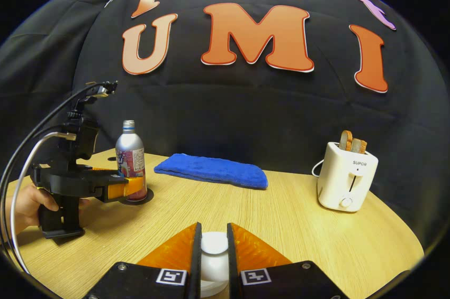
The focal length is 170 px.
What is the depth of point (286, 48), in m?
0.429
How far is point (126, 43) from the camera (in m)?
0.619
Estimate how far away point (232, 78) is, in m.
0.544
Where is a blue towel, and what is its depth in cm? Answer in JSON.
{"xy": [197, 168], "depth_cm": 56.6}
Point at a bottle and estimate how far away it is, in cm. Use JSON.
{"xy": [129, 148], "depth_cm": 31.7}
